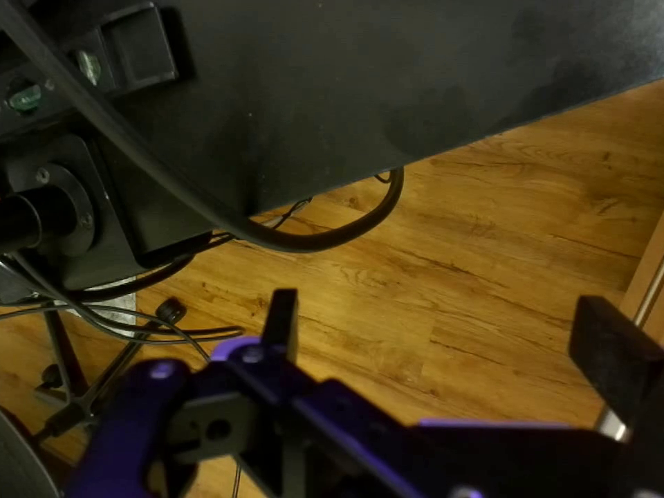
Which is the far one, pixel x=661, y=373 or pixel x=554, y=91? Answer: Pixel x=554, y=91
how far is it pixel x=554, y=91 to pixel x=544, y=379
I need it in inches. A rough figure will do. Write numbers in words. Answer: Thirty-six inches
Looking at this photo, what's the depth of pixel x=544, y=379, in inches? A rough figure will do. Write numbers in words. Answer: Thirty-eight inches
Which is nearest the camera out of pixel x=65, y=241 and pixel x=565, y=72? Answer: Pixel x=565, y=72
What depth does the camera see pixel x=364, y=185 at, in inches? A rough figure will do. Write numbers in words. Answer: Forty inches
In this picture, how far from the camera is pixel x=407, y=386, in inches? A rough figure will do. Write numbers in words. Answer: Forty-four inches
